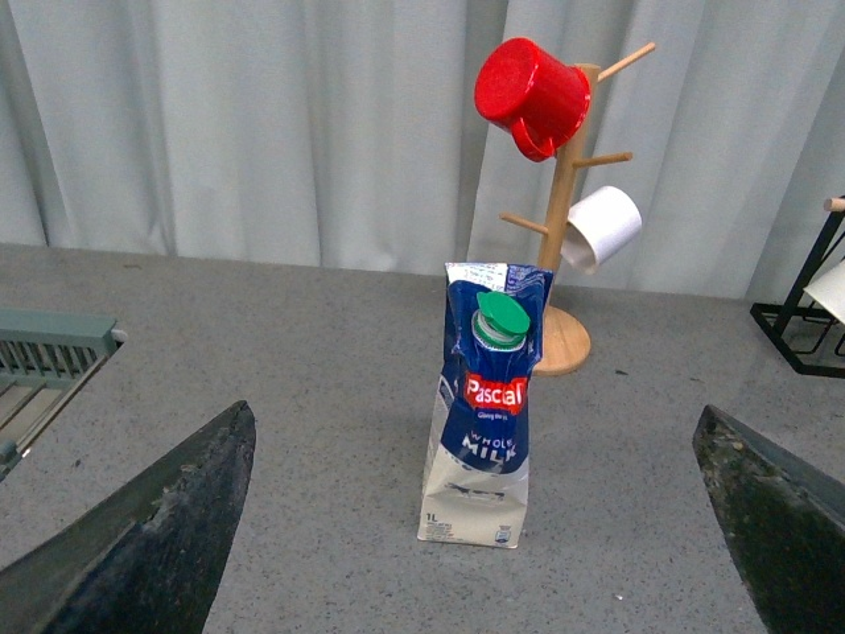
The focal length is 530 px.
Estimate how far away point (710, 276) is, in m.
0.707
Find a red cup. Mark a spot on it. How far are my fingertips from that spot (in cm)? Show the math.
Where the fingertips would meet: at (468, 436), depth ≈ 10.2 cm
Red cup: at (532, 95), depth ≈ 40.0 cm
Forward = object depth - fingertip depth = 40.0 - 10.2 = 29.8 cm
Right of the fingertips ≈ 7.6 cm
Down from the fingertips ≈ -19.6 cm
Distance = √(forward² + right² + down²) = √(29.8² + 7.6² + (-19.6)²) = 36.5 cm
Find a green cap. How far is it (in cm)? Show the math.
Pixel: (503, 322)
Opposite edges: (476, 316), (530, 324)
Size in the image = √((530 - 476)² + (324 - 316)²) = 55 px
Actual size ≈ 3.0 cm
Depth = focal length × actual size / size in the image = 530 × 3.0 / 55 = 28.9 cm
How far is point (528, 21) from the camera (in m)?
0.547
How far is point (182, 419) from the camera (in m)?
0.475
